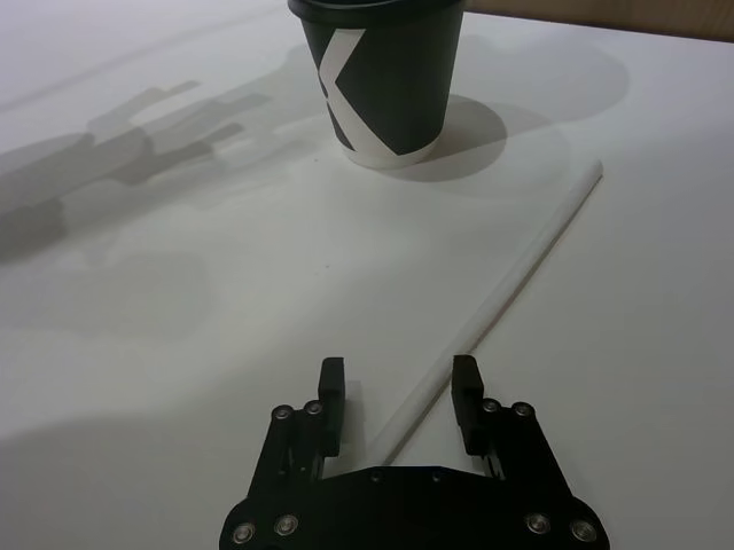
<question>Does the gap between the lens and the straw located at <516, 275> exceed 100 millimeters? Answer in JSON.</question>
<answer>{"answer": true}</answer>
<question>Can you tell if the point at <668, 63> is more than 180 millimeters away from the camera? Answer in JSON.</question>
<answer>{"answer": true}</answer>
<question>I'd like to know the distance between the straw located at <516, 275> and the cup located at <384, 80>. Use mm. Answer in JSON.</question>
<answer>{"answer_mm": 112}</answer>
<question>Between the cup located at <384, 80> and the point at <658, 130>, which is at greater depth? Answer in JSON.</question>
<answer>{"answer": "point at <658, 130>"}</answer>
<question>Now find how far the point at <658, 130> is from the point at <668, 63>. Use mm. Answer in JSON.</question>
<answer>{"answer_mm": 79}</answer>
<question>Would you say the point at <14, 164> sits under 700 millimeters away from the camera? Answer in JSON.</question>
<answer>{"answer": true}</answer>
